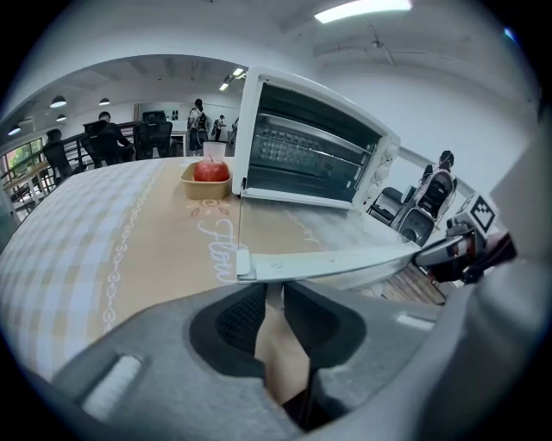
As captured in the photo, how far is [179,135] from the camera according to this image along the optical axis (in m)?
2.065

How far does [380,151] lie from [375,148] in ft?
0.051

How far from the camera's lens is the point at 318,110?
21.7cm

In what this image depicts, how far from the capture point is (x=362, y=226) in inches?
12.82

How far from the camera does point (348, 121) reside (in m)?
0.232

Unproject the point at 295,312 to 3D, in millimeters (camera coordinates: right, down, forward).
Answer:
(16, 72, 86)

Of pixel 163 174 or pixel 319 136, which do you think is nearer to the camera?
pixel 319 136

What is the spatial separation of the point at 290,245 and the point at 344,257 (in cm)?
10.4

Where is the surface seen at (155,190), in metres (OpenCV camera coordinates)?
(-0.295, -0.066, 0.252)

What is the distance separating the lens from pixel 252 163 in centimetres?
27.2

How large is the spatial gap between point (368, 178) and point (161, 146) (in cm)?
228.6

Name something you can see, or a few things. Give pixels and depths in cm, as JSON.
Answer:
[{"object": "red apple", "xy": [210, 170], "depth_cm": 24.4}]

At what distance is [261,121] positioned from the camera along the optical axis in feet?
0.716

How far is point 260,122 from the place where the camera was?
22.0 cm

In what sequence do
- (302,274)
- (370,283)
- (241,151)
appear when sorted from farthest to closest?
1. (241,151)
2. (370,283)
3. (302,274)

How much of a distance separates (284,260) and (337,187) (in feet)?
1.042

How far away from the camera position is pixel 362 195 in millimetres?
341
